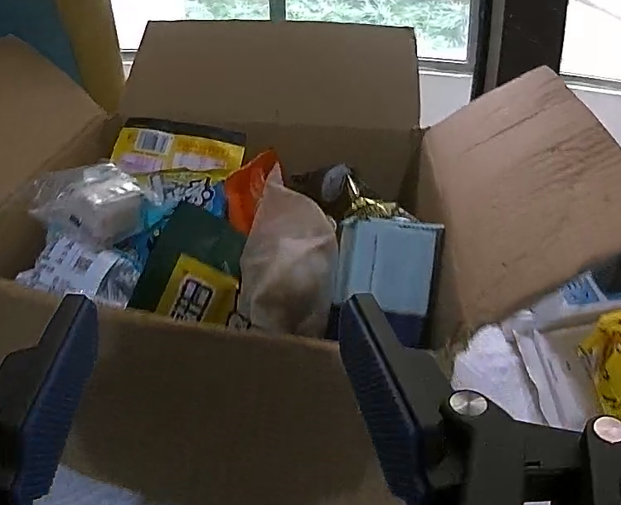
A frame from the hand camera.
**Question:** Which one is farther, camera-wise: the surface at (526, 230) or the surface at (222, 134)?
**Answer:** the surface at (222, 134)

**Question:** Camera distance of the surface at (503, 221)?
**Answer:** about 25.8 centimeters

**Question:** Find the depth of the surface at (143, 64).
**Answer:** about 43.0 centimeters

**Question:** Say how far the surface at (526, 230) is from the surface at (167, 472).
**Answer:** about 21.7 centimeters

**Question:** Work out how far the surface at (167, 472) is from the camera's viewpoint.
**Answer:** about 23.9 centimeters

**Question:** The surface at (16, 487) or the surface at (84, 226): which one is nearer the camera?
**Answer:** the surface at (16, 487)

